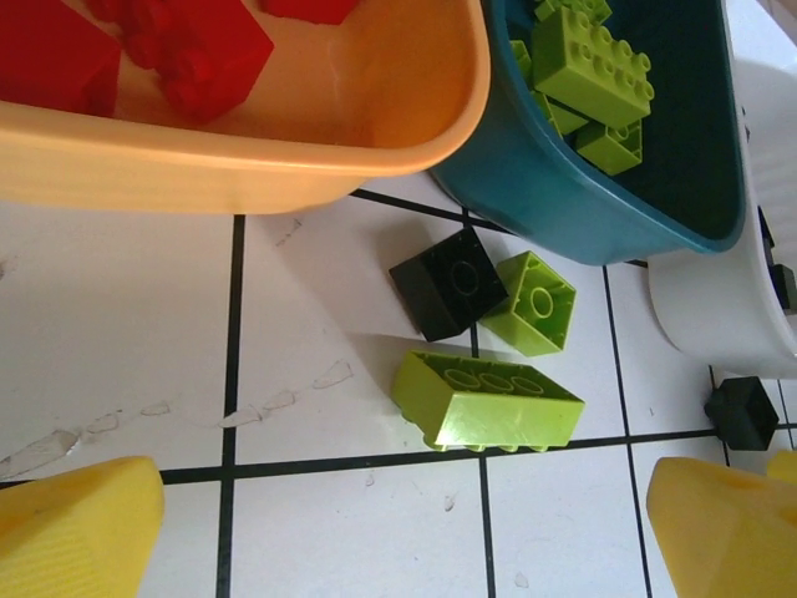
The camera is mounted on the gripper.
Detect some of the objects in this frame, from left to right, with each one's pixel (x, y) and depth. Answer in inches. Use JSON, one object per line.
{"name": "red toy brick", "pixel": [51, 56], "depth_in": 4.3}
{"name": "red toy brick", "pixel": [208, 56], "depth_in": 5.3}
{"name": "orange plastic bin", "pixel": [395, 89], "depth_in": 6.8}
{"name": "black toy brick", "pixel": [450, 285], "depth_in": 7.0}
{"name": "green toy brick", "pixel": [473, 404], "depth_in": 6.1}
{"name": "teal plastic bin", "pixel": [514, 171], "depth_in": 7.0}
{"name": "green toy brick", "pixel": [534, 320], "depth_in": 8.2}
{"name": "green toy brick", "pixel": [563, 121], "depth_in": 10.2}
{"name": "green toy brick", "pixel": [577, 62], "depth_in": 8.4}
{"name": "green toy brick", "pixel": [612, 151], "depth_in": 10.3}
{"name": "white plastic bin", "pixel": [722, 310], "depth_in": 9.8}
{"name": "black toy brick", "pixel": [742, 415], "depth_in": 11.0}
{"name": "black toy brick", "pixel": [782, 278], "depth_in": 12.8}

